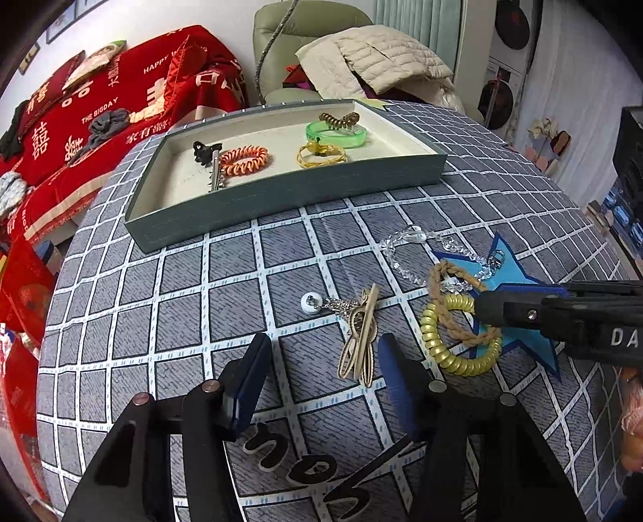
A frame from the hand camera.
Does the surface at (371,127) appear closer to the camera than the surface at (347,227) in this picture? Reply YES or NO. NO
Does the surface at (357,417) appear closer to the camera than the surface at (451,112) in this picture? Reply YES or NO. YES
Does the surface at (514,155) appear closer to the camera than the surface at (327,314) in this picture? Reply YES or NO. NO
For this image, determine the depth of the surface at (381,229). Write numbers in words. eighteen centimetres
